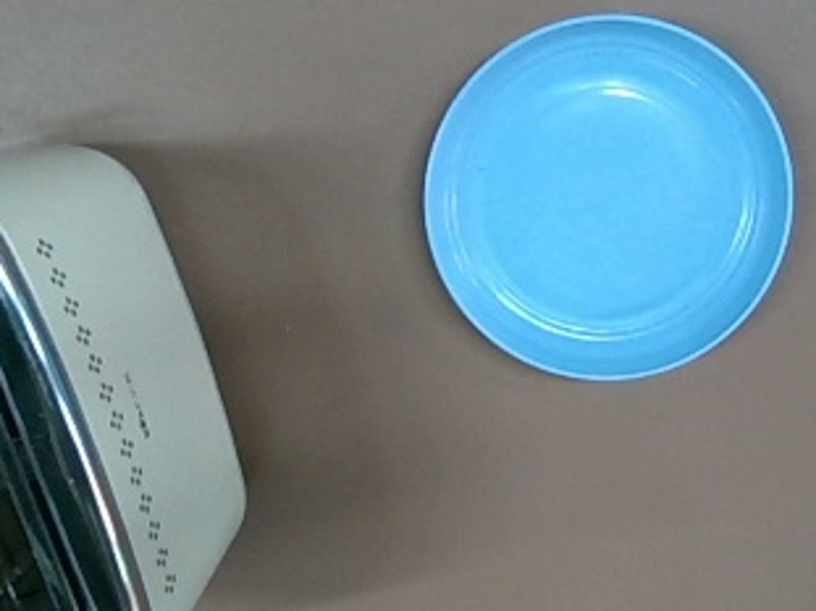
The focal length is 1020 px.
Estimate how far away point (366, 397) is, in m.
0.590
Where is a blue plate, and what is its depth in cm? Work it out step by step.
Position in the image: (610, 177)
Opposite edges: (479, 327), (739, 67)
Size in the image = √((739 - 479)² + (327 - 67)²) = 368 px
True size ≈ 19.8 cm
Depth = focal length · true size / size in the image = 1020 · 19.8 / 368 = 54.9 cm
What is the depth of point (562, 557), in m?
0.613
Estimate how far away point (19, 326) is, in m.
0.394
